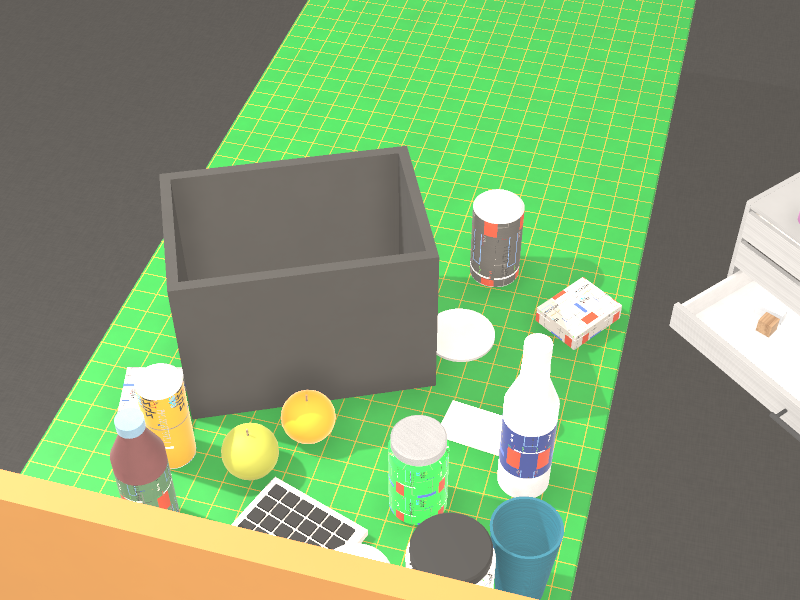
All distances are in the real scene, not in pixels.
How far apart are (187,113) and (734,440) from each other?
5.574ft

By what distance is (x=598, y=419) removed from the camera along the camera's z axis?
1494 millimetres

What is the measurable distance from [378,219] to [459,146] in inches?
13.19

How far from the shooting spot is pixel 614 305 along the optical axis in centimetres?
159.2

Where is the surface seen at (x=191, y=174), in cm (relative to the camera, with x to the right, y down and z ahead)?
(-24.8, -14.9, 147.5)

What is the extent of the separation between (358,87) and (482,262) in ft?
1.57

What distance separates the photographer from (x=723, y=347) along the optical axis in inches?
96.64

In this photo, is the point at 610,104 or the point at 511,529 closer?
the point at 511,529

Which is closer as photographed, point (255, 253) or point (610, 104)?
point (255, 253)

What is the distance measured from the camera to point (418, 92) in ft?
6.41

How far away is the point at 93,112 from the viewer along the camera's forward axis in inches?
132.82

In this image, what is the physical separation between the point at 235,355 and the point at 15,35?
99.95 inches

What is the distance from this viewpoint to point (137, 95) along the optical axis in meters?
3.43

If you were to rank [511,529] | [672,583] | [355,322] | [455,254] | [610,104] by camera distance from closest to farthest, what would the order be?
[511,529], [355,322], [455,254], [610,104], [672,583]

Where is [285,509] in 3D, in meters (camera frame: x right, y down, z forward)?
(-0.128, 0.234, 1.384)

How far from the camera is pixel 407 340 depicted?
1.46 m

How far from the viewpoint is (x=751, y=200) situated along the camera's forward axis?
248.8cm
